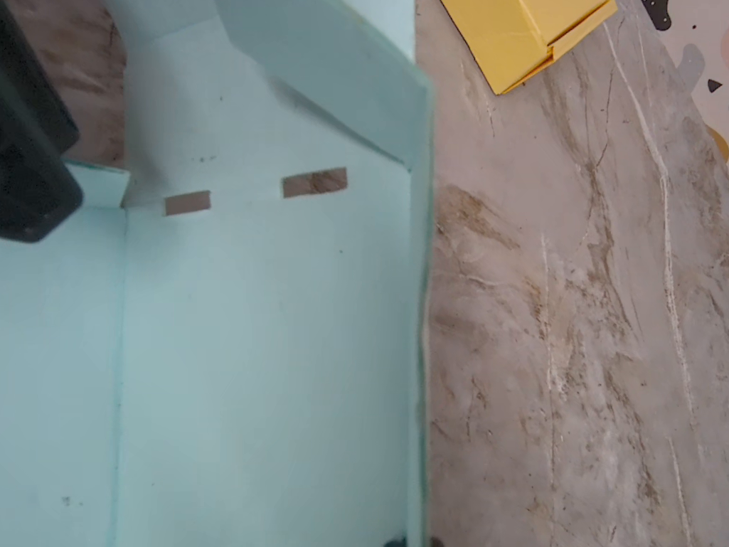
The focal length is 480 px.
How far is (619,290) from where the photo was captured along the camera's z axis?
0.31 metres

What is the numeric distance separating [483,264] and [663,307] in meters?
0.17

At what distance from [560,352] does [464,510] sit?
10.4 cm

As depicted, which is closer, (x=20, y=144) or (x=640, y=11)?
(x=20, y=144)

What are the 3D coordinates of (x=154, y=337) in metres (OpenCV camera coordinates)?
(-0.056, 0.017, 0.137)

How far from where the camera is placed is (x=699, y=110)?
45.2 cm

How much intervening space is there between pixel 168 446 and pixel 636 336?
294 millimetres

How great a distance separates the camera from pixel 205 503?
12.1 centimetres

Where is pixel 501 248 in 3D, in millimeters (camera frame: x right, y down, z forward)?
(78, -13, 265)

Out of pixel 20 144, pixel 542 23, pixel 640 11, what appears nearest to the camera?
pixel 20 144

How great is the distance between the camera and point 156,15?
5.82 inches

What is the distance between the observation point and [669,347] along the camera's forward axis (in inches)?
12.68

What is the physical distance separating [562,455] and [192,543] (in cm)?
20.1

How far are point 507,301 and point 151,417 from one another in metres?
0.19

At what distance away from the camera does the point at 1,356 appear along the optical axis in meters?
0.13

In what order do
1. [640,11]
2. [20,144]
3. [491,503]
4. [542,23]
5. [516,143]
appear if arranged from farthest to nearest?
[640,11], [516,143], [542,23], [491,503], [20,144]

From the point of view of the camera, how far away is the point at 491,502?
0.22 meters

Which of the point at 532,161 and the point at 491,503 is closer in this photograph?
the point at 491,503

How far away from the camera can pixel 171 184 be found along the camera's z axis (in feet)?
0.47

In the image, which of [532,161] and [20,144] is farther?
[532,161]

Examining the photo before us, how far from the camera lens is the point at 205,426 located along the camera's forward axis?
124mm

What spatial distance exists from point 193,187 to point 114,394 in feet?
0.19

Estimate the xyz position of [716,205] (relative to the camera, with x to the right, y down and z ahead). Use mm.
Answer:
(320, -58, 406)
